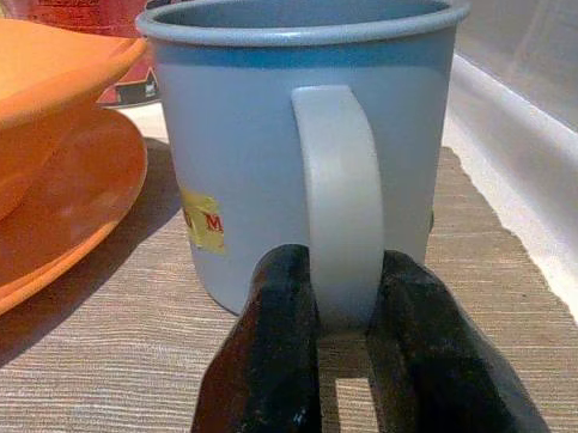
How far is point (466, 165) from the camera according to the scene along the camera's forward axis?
24.2cm

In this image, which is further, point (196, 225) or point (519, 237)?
point (519, 237)

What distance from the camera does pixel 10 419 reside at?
10.6 cm

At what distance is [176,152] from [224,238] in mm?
26

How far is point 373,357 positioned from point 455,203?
0.449 ft

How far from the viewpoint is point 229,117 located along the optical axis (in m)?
0.105

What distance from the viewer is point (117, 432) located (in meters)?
0.104

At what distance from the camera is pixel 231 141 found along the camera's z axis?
108 millimetres

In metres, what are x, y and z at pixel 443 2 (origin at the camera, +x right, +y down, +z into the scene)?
(0.040, -0.056, 0.128)

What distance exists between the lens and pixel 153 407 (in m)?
0.110

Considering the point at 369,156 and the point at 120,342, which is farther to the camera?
the point at 120,342

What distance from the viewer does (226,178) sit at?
115 millimetres

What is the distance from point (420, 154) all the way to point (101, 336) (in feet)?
0.314

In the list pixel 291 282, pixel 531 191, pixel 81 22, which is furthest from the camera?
pixel 81 22

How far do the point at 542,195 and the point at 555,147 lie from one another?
0.068 ft

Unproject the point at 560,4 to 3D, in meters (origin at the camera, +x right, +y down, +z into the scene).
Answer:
(0.116, -0.091, 0.208)

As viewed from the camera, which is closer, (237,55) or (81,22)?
(237,55)

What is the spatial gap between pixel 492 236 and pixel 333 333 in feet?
0.382

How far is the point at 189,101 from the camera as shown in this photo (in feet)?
0.366

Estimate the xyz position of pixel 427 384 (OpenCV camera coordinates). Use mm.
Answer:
(18, 21, 60)

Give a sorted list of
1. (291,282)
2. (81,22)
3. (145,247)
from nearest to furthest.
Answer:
(291,282) < (145,247) < (81,22)

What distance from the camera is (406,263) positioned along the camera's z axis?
0.287ft
